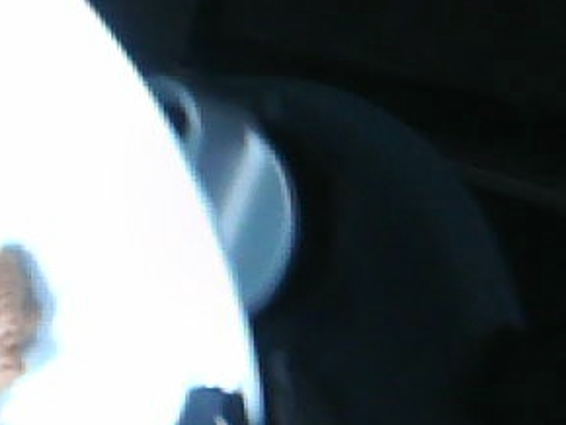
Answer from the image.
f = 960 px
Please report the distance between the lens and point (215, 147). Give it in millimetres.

Approximately 171 millimetres

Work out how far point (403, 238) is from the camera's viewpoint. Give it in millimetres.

Approximately 188 millimetres

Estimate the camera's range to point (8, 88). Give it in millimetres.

Approximately 143 millimetres

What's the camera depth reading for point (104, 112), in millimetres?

Approximately 132 millimetres

